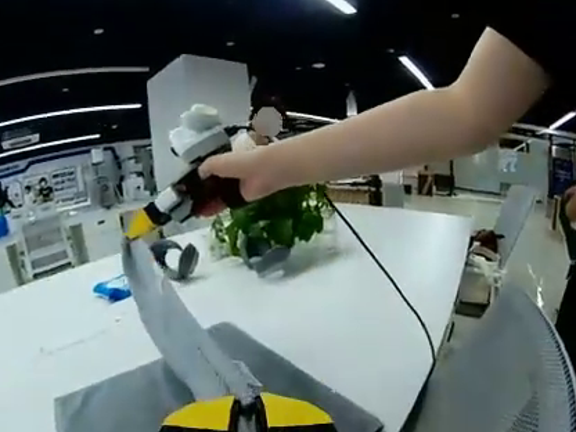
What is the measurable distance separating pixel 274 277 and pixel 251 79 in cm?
438.3

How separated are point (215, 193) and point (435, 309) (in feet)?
1.70

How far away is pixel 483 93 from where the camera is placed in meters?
0.21

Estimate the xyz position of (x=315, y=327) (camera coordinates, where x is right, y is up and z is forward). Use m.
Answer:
(0.054, -0.211, 0.531)

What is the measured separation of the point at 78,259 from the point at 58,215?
1.596 ft

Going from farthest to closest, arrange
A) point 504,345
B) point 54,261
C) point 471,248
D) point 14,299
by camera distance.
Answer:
point 54,261, point 471,248, point 14,299, point 504,345

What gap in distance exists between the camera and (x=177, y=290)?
716mm

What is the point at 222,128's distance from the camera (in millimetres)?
360

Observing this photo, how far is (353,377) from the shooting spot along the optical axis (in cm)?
38.3

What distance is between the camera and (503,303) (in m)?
0.28

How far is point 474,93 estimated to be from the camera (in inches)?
8.69

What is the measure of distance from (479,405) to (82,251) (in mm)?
3023

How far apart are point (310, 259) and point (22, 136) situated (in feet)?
22.79

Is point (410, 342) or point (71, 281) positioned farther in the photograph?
point (71, 281)

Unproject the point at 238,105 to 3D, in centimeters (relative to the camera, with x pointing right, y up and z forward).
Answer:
(-65.5, 157.2, 391.0)

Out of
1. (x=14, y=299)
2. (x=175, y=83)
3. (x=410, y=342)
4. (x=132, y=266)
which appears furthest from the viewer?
(x=175, y=83)

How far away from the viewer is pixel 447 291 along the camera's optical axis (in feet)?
2.12

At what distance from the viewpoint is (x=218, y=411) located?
0.08 meters

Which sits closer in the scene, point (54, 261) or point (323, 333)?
point (323, 333)

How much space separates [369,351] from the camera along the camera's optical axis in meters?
0.45

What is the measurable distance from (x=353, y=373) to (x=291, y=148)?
1.089 ft

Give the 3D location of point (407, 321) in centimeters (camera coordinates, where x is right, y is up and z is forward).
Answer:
(24.5, -20.2, 52.7)

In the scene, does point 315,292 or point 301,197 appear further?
point 301,197
